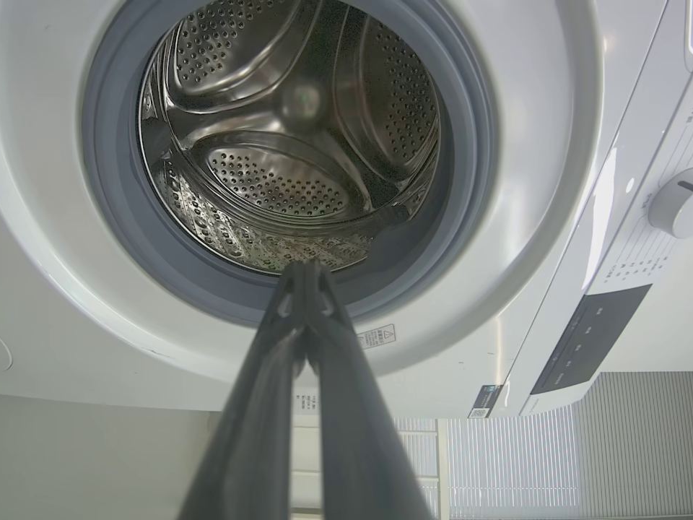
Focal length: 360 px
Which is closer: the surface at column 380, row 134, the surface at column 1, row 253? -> The surface at column 1, row 253.
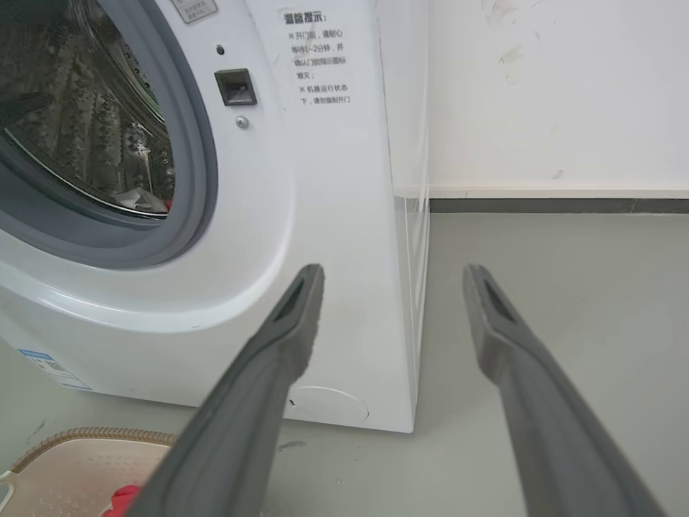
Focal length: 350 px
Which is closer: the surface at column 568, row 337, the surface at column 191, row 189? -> The surface at column 191, row 189.
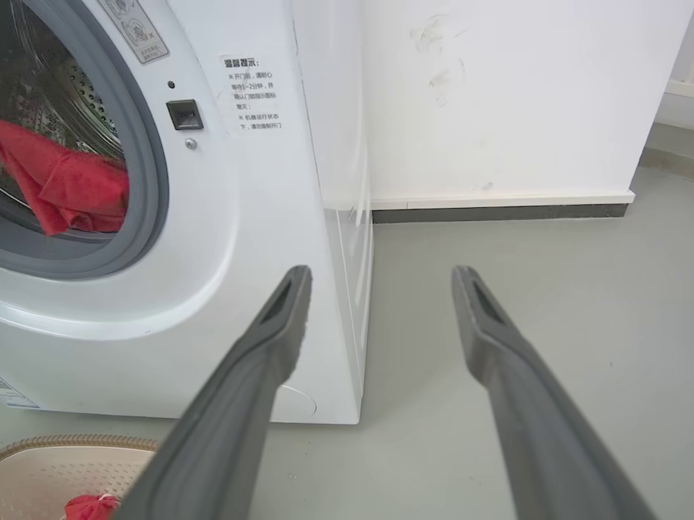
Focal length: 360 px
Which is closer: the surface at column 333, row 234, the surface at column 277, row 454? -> The surface at column 333, row 234.
